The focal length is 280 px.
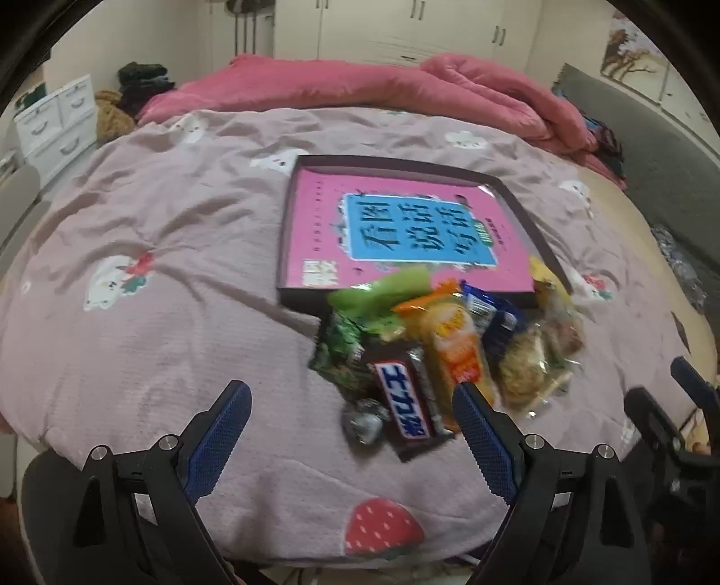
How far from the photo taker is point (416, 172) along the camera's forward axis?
35.1cm

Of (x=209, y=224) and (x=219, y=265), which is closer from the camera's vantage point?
(x=219, y=265)

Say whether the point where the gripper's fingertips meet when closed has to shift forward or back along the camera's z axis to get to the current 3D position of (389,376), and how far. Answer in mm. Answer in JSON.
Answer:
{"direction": "forward", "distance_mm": 29}

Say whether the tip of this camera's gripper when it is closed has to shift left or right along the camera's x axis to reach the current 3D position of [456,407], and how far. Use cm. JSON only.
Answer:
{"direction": "right", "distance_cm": 4.4}

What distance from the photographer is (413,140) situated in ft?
1.356

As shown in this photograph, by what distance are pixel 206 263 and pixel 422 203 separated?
10.22 inches

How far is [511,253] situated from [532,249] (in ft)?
0.121

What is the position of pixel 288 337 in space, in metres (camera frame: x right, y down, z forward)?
(-0.049, 0.022, 0.204)

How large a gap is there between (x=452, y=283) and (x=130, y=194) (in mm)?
420

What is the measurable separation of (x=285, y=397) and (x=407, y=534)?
131 millimetres

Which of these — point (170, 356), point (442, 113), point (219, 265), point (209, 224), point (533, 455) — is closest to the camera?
point (533, 455)

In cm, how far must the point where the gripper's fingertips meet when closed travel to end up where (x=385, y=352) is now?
4.3

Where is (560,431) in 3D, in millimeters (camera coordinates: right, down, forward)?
(176, 105, 173)

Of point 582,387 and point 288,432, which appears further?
point 582,387

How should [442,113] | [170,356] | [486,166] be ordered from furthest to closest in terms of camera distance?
[442,113], [486,166], [170,356]

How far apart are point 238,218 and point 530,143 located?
1.000 m

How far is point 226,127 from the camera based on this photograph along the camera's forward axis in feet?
1.285

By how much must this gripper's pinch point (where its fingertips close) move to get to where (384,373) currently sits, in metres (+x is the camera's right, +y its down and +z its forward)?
(0.018, 0.003, 0.030)

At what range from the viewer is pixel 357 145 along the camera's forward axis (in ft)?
1.304

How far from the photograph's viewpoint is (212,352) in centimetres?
18.4

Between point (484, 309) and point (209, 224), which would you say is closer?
point (484, 309)

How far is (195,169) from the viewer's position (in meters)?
0.313

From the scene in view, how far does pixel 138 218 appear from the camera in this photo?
0.255m

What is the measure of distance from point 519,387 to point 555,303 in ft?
0.258

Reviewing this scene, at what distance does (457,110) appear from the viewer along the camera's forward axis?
611mm

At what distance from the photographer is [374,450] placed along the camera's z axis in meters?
0.169

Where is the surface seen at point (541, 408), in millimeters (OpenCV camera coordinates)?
(159, 85, 186)
